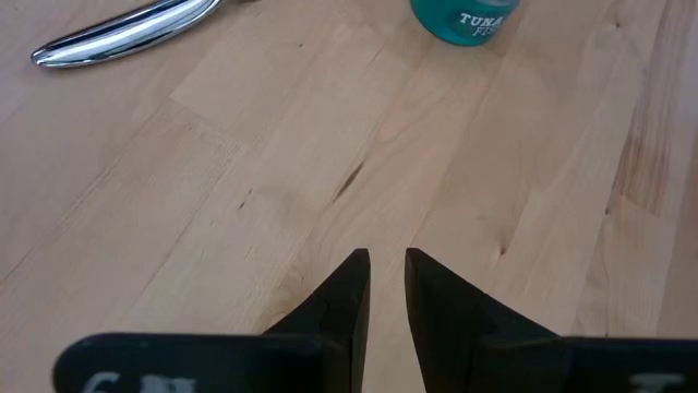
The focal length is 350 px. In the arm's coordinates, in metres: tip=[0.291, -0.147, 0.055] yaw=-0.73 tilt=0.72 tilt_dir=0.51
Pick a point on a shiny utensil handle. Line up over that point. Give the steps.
Shiny utensil handle: at (129, 33)
Where the gripper would land: (339, 280)
Offset right in the picture: about -0.108 m
Offset up in the picture: about 0.114 m
Picture right, in the arm's axes = (cos(yaw), sin(yaw)) = (cos(-0.73), sin(-0.73)) = (0.745, -0.667)
Picture up, in the arm's axes = (-sin(yaw), cos(yaw)) = (0.667, 0.745)
Move = offset right * picture right + offset up * picture up = -0.108 * (0.745, -0.667) + 0.114 * (0.667, 0.745) = (-0.004, 0.157) m
Goal = tip + move = (0.291, -0.147) + (-0.004, 0.157) = (0.287, 0.010) m
Length of the move = sqrt((-0.004)^2 + 0.157^2) = 0.157 m
Already lined up (within 0.02 m)? 0.157 >= 0.02, so no
